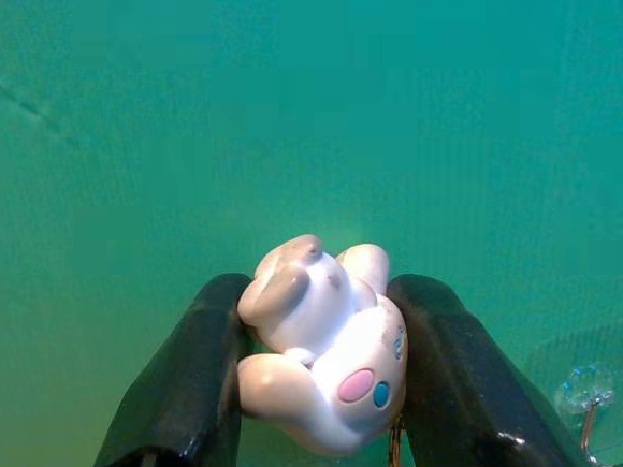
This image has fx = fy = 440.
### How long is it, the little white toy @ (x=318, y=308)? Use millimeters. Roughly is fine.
36 millimetres.

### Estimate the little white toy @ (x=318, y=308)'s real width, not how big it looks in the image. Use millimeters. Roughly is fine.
25 millimetres.

